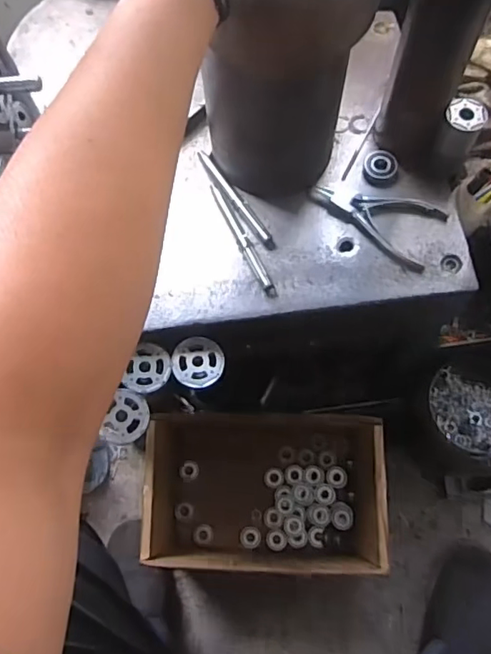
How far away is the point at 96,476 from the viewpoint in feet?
2.94

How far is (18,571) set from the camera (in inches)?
8.03

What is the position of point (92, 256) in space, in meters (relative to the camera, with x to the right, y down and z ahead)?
(-0.066, -0.031, 0.233)

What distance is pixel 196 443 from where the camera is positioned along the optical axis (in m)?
0.88

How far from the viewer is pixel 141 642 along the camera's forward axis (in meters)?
0.53

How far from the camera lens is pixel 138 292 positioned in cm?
26.7

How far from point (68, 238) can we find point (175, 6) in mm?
139

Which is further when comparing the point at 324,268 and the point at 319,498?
the point at 319,498

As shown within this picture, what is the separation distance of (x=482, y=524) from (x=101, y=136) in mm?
863

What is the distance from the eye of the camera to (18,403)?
0.21 metres

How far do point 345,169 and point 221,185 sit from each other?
0.13 metres

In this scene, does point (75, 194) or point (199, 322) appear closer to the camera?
point (75, 194)

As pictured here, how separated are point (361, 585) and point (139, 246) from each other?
0.77m

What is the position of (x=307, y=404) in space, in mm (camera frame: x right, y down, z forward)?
(102, 128, 911)

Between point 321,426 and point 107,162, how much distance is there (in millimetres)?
691

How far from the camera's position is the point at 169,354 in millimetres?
548

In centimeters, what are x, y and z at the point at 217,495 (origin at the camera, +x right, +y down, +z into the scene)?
(-4.5, 26.5, 86.9)

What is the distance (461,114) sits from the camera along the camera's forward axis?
0.52m

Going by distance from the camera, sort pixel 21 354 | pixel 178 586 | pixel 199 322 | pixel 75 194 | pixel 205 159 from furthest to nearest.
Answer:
pixel 178 586 → pixel 205 159 → pixel 199 322 → pixel 75 194 → pixel 21 354

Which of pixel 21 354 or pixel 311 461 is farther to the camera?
pixel 311 461

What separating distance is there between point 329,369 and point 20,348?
0.67m

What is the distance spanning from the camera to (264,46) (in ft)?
1.24

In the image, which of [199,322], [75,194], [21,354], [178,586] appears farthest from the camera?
[178,586]
